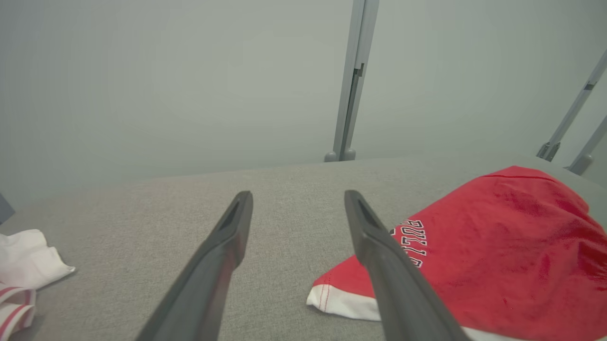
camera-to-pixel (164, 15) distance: 0.465 m.
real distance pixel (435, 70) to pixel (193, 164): 0.770 m.
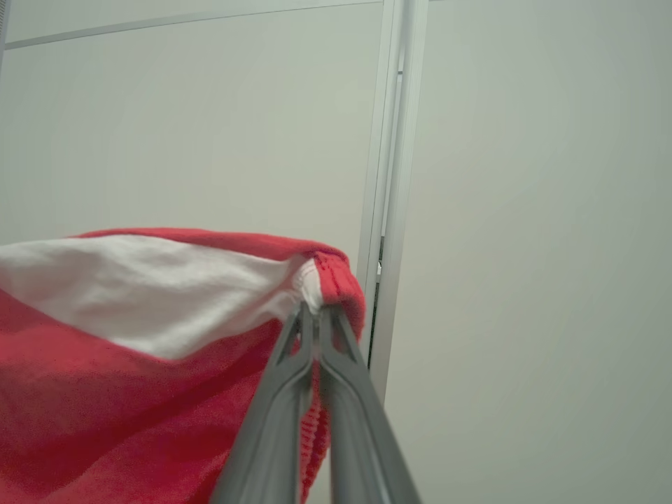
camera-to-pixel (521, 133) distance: 0.569 m.
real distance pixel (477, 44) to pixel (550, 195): 0.273 m.
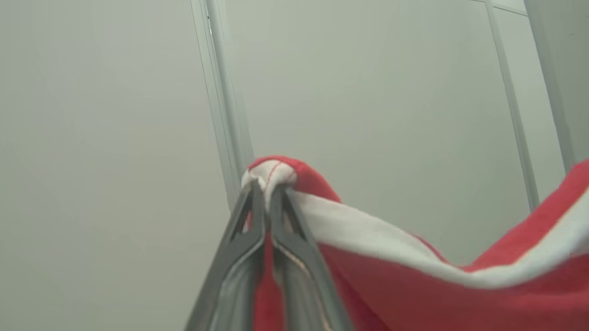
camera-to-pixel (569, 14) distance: 0.824 m.
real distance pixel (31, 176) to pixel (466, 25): 1.198 m.
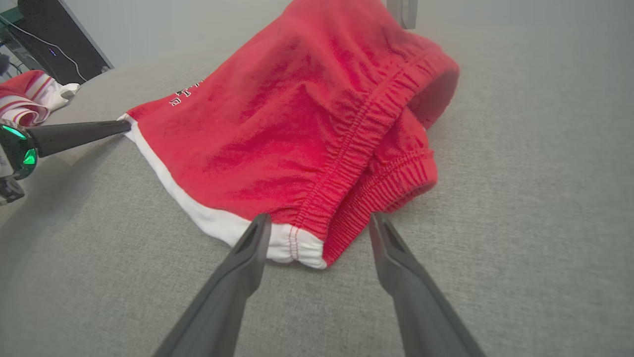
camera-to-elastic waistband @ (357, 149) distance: 0.122 m.
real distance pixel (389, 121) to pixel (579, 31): 0.340 m.
